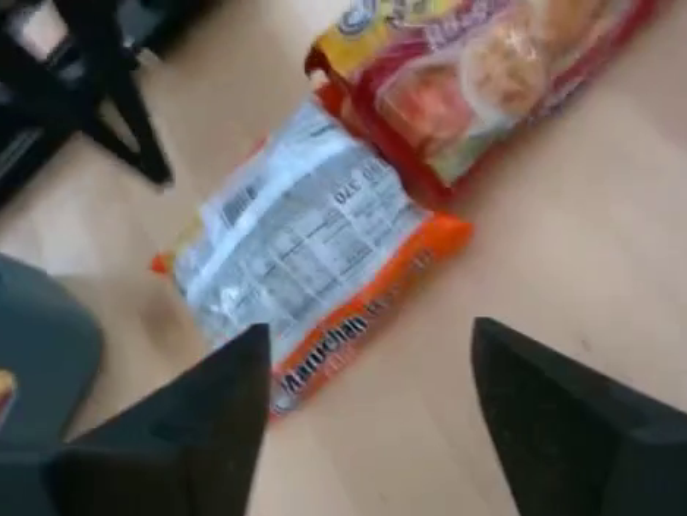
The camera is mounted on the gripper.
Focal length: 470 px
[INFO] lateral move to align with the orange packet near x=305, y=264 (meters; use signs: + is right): -0.021
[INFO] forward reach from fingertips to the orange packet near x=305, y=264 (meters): 0.103
